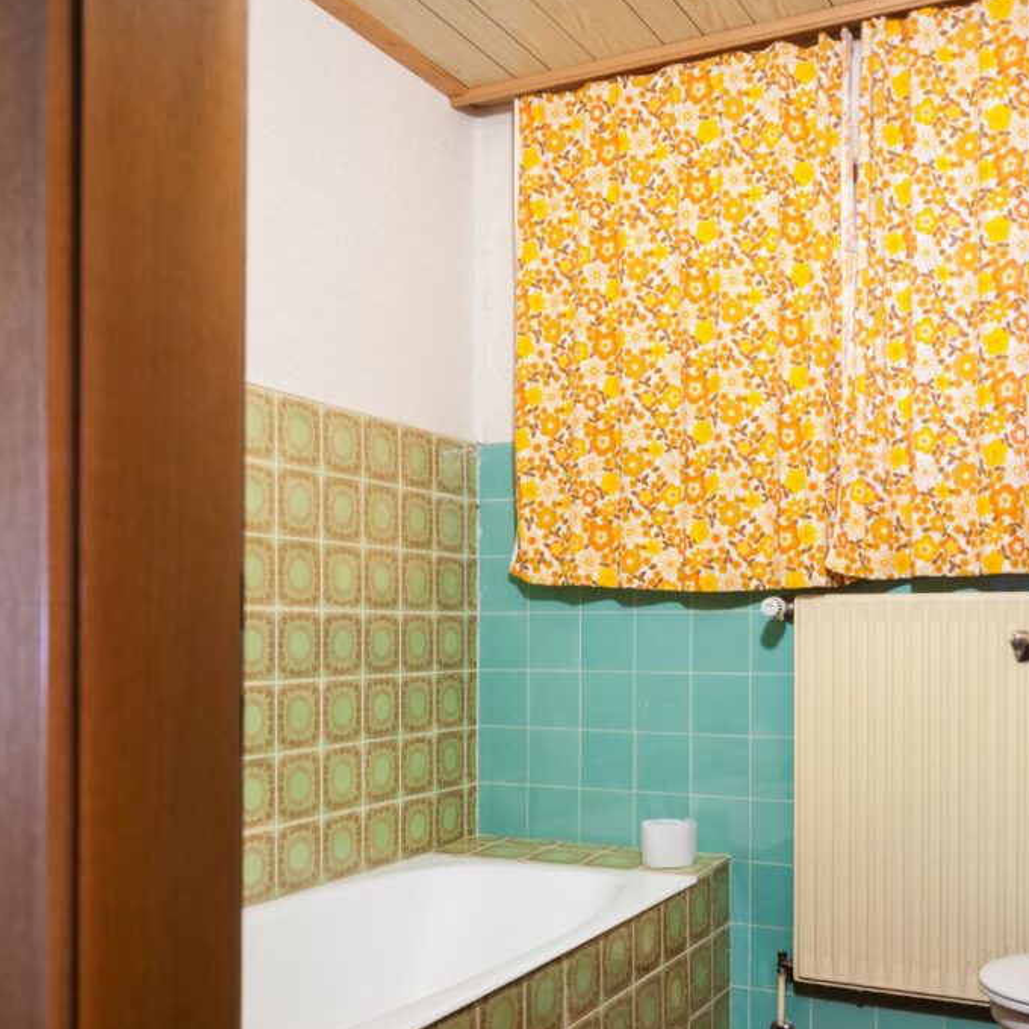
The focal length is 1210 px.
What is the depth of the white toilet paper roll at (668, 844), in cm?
293.0
